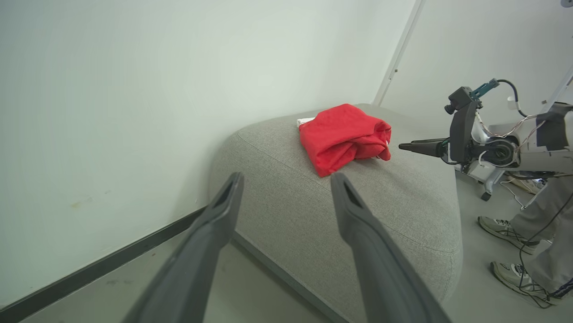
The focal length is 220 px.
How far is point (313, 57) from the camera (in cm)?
72.6
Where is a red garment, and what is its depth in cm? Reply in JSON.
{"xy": [345, 136], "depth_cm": 42.2}
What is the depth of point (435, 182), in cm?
49.0
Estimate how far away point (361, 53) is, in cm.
105.7
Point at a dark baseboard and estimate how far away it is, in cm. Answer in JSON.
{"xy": [58, 290], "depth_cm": 39.3}
